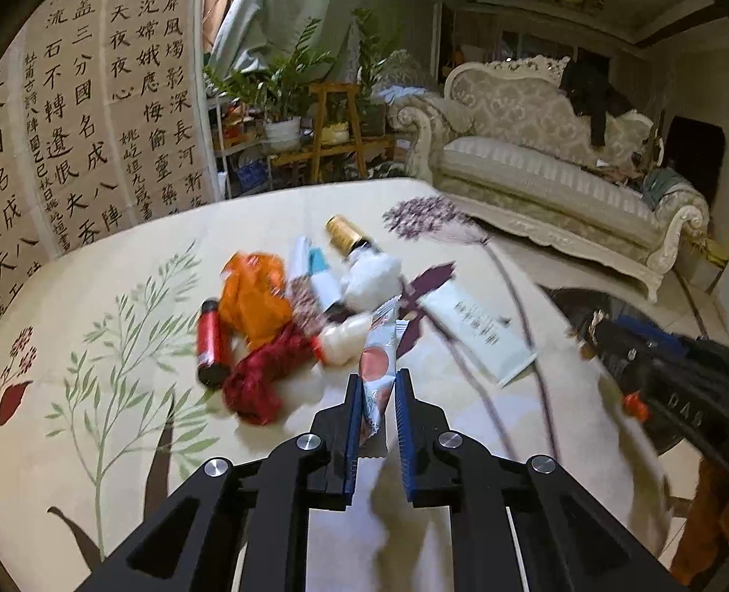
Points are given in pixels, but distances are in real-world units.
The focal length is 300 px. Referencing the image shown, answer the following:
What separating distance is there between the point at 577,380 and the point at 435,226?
0.711 feet

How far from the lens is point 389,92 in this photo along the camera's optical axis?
7.447 ft

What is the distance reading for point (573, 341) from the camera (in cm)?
19.0

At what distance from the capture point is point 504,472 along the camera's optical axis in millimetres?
64

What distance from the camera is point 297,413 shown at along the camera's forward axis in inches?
6.27

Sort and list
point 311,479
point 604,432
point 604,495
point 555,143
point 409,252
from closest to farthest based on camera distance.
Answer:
point 311,479 < point 604,495 < point 604,432 < point 409,252 < point 555,143

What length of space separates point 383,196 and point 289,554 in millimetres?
390

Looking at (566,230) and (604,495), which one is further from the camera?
(566,230)

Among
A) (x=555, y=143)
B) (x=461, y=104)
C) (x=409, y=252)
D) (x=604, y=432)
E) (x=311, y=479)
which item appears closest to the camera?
(x=311, y=479)

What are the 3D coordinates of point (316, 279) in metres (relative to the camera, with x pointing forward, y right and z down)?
(0.236, -0.038, -0.013)

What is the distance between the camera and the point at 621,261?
1.162 metres

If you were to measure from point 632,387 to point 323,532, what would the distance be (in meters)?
0.217

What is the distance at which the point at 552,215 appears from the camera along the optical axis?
4.217 ft

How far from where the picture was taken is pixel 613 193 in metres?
1.048

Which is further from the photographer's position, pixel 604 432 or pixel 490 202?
pixel 490 202

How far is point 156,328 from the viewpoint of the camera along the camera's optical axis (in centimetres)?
20.9

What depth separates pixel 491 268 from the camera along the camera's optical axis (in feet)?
0.854

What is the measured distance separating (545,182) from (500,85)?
95.8 centimetres

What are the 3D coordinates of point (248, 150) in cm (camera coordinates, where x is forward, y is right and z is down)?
(123.6, -55.2, -68.8)

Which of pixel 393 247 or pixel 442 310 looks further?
pixel 393 247

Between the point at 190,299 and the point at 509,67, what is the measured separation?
93.04 inches

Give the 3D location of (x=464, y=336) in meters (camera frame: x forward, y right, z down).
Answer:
(0.193, 0.066, 0.027)

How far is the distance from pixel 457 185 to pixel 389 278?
1484mm
